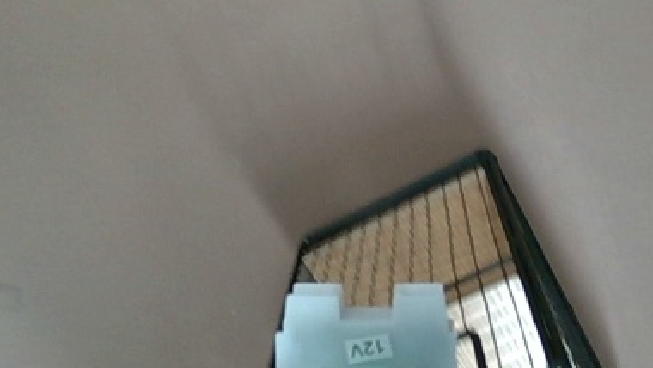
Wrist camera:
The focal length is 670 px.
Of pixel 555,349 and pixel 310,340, pixel 310,340 is higher.
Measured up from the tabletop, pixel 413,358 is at 34.5cm.
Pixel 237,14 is 0.0cm above the tabletop.
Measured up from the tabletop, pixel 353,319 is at 34.0cm.
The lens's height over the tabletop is 45.8cm.
